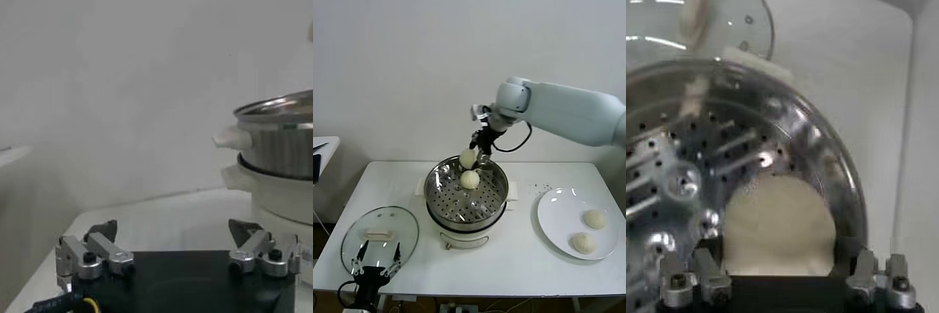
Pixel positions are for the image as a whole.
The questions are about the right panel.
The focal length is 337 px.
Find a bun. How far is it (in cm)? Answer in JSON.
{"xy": [776, 228], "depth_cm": 21.8}
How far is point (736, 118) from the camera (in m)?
0.384
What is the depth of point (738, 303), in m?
0.146
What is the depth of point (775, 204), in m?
0.225
